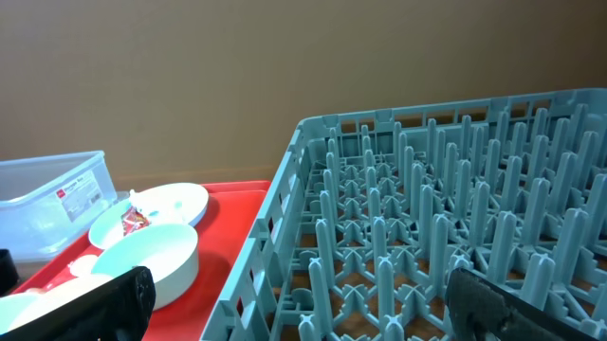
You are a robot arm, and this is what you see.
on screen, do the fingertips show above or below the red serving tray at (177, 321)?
Above

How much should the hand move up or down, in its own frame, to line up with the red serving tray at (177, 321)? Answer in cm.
down: 20.5

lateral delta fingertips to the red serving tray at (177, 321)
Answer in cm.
left: 12.9

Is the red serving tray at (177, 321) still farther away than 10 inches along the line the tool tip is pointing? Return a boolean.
False

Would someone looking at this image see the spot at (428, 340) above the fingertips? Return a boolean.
False

